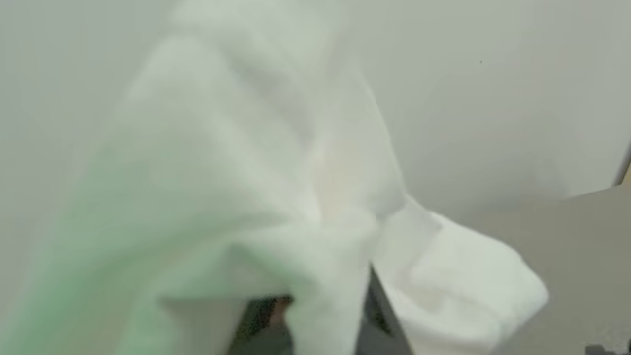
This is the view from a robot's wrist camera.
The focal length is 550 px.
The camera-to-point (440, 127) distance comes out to 1054 mm.
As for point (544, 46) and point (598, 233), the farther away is point (544, 46).
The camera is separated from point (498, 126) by 1168 mm.
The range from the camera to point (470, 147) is 1135 mm.
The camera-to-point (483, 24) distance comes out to 1024 mm.
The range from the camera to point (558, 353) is 570 mm.
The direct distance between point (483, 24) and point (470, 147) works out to 245 mm.
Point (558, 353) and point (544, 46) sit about 781 mm from each other.
